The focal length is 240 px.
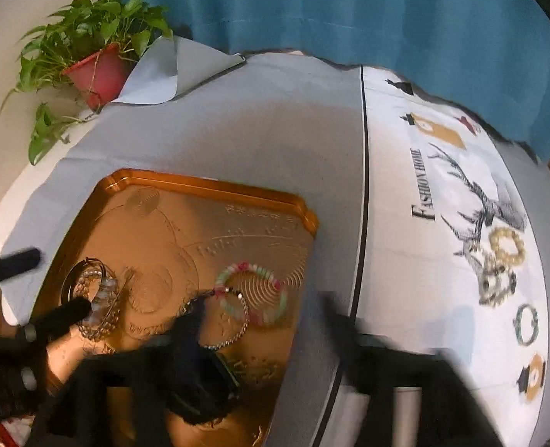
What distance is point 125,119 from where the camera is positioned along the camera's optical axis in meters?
0.347

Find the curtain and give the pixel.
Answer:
(339,12)

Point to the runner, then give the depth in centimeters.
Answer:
(435, 240), 19.9 centimeters

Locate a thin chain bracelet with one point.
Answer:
(240, 326)

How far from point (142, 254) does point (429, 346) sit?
26.3 centimetres

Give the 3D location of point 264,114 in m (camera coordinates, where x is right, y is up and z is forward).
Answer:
(-0.014, 0.159, 0.321)

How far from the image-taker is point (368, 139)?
0.287 metres

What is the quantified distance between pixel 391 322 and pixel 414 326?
0.023 metres

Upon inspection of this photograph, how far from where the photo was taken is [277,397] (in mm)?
131

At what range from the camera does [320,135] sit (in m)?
0.289

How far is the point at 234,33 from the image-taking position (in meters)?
0.400

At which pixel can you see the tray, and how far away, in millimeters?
(200,185), 228 millimeters

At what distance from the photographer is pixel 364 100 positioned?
1.176 feet

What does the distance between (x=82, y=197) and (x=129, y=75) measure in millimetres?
336

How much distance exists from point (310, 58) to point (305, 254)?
0.485 m

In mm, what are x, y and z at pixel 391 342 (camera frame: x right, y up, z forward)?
(91, -89, 150)

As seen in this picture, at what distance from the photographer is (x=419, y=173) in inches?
9.97

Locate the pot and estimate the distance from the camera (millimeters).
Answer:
(97, 73), 306 millimeters

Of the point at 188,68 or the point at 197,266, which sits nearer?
the point at 197,266

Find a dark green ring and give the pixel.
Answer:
[527, 324]

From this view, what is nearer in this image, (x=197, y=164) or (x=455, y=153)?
(x=197, y=164)

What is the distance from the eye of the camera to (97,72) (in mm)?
303

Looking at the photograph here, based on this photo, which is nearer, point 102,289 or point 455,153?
point 102,289
